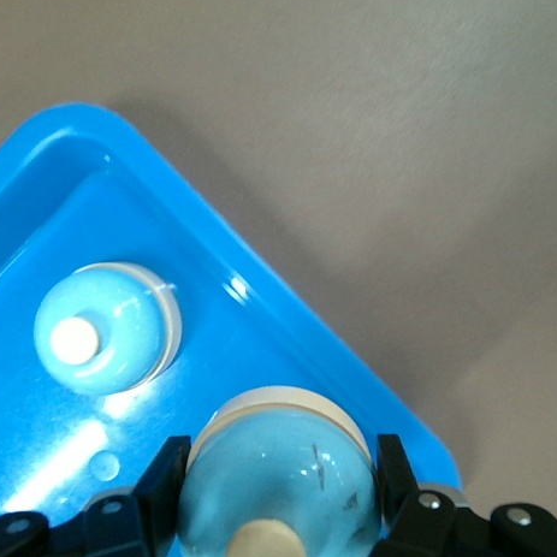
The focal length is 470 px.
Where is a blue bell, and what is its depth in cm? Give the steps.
Location: (280, 481)
Edges: (185, 478), (374, 478)
Size in pixels = 374 - 185 = 189 px
Real size ≈ 5.2 cm
Distance from the camera = focal length * real size / size in pixels = 470 * 5.2 / 189 = 12.9 cm
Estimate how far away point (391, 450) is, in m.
0.140
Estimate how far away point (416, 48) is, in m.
0.225
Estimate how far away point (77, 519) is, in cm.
11.5
